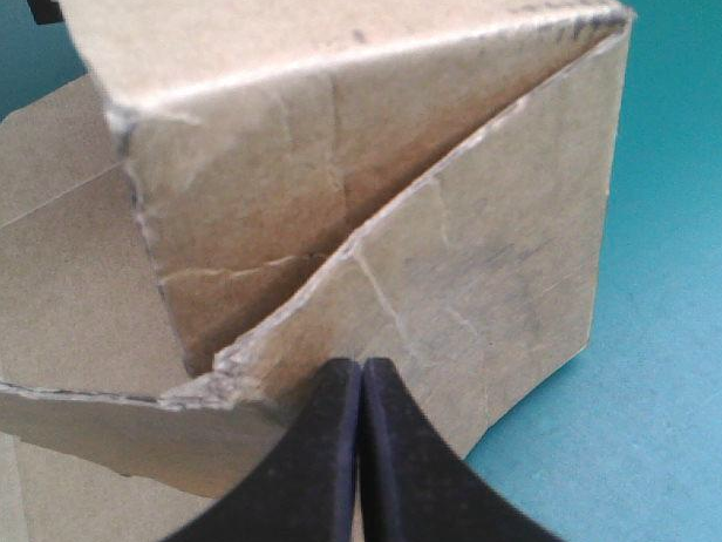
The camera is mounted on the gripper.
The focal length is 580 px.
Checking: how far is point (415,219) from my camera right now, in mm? 126 mm
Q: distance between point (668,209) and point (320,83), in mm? 257 mm
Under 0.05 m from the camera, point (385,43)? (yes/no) no
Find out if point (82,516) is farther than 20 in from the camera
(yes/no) no
